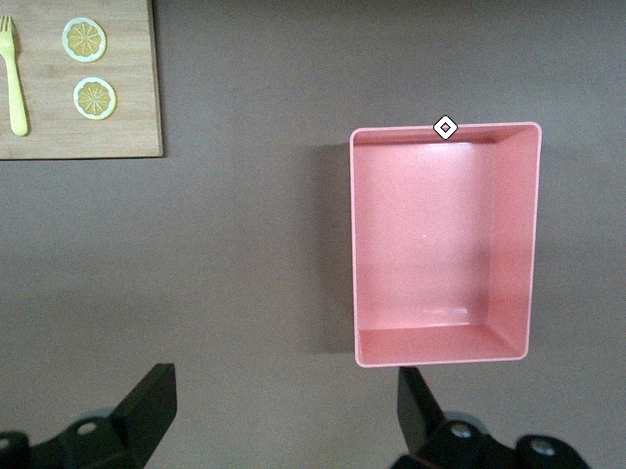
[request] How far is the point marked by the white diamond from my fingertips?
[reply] 15.8 in
